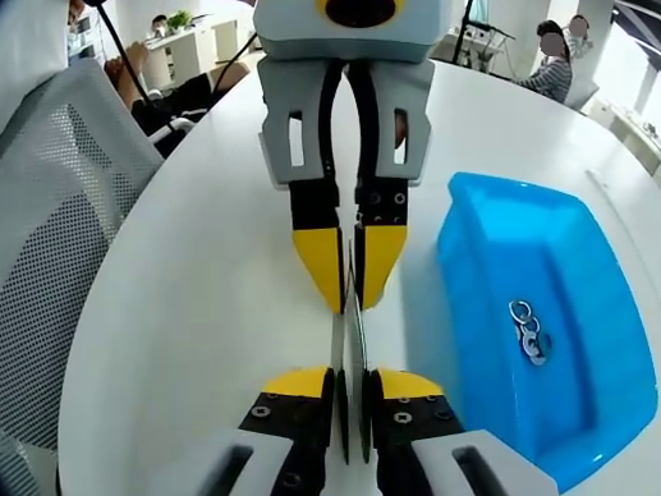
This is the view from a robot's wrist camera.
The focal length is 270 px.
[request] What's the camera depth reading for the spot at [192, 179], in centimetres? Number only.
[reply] 21.2
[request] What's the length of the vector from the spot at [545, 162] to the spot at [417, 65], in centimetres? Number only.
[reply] 28.5
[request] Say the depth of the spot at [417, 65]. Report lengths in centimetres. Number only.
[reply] 10.1
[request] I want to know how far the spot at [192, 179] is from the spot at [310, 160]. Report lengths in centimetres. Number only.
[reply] 15.1
